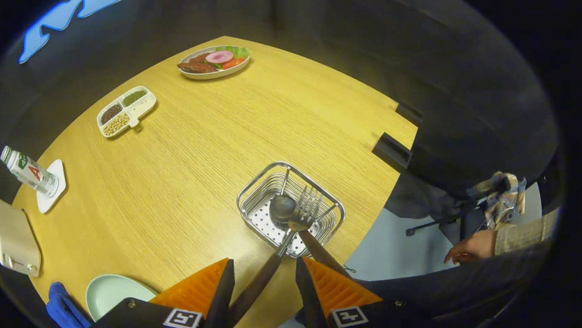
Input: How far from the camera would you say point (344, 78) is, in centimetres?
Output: Around 48.0 cm
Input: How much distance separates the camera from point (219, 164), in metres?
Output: Around 0.305 m
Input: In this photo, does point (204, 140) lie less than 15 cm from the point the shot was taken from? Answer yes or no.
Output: No
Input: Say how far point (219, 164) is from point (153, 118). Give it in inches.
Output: Around 9.0 in
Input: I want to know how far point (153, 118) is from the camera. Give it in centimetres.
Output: Around 36.4 cm
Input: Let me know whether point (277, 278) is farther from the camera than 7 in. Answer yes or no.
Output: Yes
